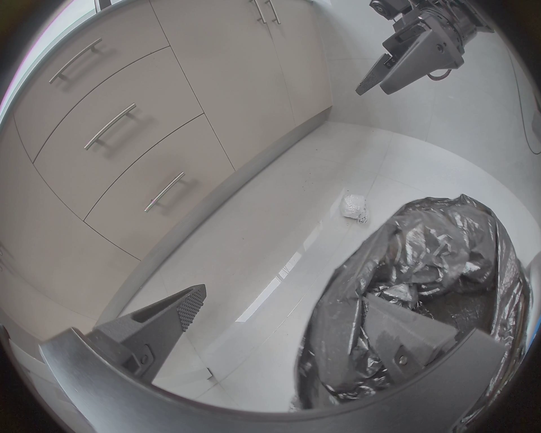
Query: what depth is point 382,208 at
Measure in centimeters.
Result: 37.9 cm
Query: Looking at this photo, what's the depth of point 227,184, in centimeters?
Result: 55.8 cm
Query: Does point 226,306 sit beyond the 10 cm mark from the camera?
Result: yes
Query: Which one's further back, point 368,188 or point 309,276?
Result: point 368,188
